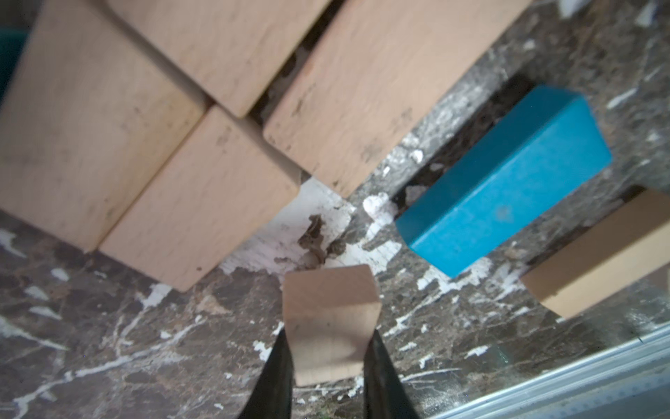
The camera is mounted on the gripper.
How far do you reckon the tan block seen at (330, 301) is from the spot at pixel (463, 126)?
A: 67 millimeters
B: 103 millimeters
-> A
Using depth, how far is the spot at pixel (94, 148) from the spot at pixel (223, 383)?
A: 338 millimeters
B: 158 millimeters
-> B
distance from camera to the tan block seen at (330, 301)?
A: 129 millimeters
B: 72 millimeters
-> B
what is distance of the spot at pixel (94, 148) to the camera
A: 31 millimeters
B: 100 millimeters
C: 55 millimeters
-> C
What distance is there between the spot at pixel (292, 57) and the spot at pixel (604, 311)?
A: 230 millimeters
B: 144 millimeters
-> A
